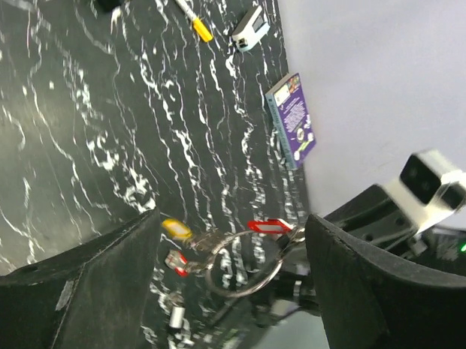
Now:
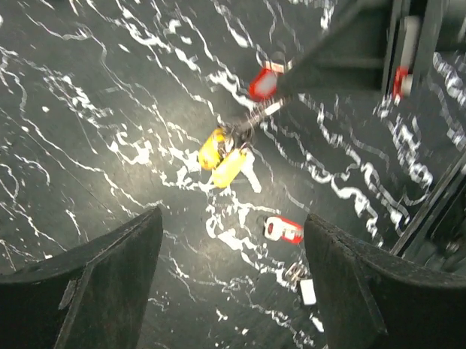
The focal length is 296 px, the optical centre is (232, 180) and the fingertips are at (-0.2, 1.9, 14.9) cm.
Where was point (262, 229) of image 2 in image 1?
[164, 257]
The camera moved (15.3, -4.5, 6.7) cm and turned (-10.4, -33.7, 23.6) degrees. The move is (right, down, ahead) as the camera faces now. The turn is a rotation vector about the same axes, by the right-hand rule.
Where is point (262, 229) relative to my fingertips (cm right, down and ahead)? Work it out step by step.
Match in image 1: (164, 257)
Lens distortion: small
With the camera's turn undone = (164, 257) rotated by (10.4, 33.7, -23.6) degrees = (367, 189)
Shift in x = 367 - 262 = 105 px
Pixels from centre = 367 - 232 = 135 px
Depth = (focal length * move right - pixels from centre * move ahead) / shift = (296 * 15.3 - 135 * 6.7) / 105 = (4528.8 - 904.5) / 105 = 3624.3 / 105 = 34.5 cm
Right of the camera = (x - centre x) * depth / focal length = (262 - 232) * 34.5 / 296 = 3.5 cm
Down from the camera = (y - centre y) * depth / focal length = (229 - 180) * 34.5 / 296 = 5.7 cm
Offset = (right, down, depth) - fingertips = (3.5, 5.7, 34.5) - (-0.2, 1.9, 14.9) = (3.7, 3.8, 19.6) cm
Would closing now pinch that exact spot? no
